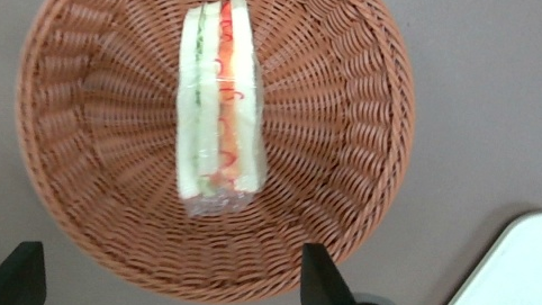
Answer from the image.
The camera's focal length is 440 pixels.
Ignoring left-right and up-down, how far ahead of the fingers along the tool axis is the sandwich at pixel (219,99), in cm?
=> About 11.9 cm.
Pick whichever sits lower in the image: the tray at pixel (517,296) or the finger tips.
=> The tray at pixel (517,296).
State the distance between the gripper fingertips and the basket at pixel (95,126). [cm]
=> About 22.8 cm.
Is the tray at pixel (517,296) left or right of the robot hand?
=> Right.
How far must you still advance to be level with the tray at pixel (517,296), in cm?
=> About 19.0 cm.
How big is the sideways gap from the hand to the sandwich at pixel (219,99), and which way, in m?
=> 0.020 m to the right.
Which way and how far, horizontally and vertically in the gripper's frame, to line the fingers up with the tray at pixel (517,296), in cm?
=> 28.1 cm to the right, 14.3 cm down.
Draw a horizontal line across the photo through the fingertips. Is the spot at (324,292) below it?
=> Yes.
